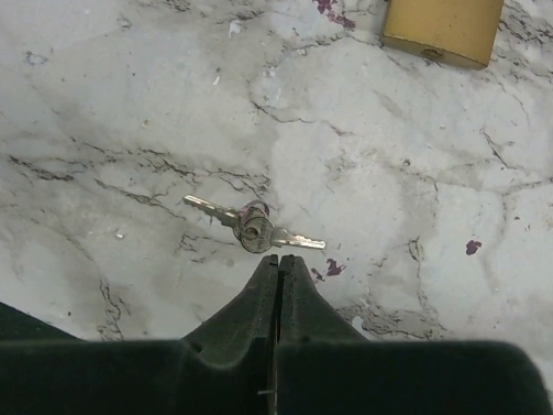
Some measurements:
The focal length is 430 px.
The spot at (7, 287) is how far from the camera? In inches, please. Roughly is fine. approximately 9 in
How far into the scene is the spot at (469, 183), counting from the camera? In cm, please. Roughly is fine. approximately 23 cm
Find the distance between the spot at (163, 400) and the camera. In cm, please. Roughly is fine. approximately 4 cm
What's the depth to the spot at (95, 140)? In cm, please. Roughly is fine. approximately 22 cm
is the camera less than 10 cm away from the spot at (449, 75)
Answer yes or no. no
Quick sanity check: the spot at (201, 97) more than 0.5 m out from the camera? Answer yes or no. no
